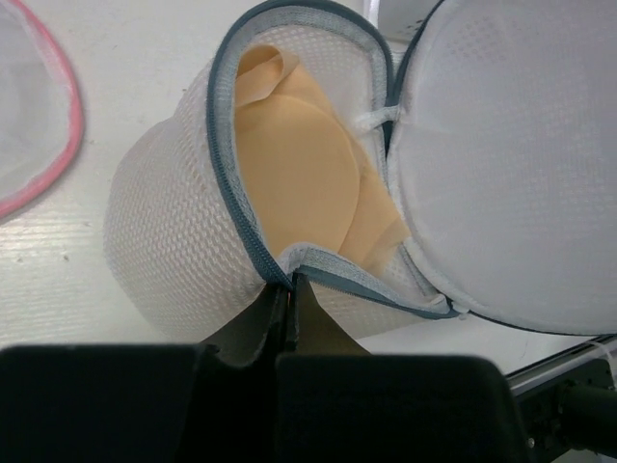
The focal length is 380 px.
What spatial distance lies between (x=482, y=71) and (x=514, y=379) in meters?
0.340

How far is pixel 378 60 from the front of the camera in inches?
7.89

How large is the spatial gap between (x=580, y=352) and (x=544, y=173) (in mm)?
394

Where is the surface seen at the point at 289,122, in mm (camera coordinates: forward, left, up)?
(185, 9, 55)

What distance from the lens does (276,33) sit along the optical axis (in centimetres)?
16.9

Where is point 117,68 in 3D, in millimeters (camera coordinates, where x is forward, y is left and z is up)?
(257, 131, 114)

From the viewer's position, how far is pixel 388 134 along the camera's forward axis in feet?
0.714

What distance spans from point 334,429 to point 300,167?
0.166 meters

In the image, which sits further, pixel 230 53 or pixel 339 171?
pixel 339 171

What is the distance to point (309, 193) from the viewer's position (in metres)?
0.190

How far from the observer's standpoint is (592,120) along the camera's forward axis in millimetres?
149

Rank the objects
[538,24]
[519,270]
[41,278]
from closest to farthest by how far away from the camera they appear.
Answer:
[538,24] < [519,270] < [41,278]

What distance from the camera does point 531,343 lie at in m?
0.414

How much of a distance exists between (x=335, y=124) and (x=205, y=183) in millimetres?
91

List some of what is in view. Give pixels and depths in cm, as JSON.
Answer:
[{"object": "laundry bag", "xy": [164, 251], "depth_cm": 14.1}]

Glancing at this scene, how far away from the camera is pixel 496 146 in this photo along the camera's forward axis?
0.606ft

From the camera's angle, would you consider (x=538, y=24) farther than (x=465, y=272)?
No

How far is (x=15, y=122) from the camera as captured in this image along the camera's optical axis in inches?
8.65
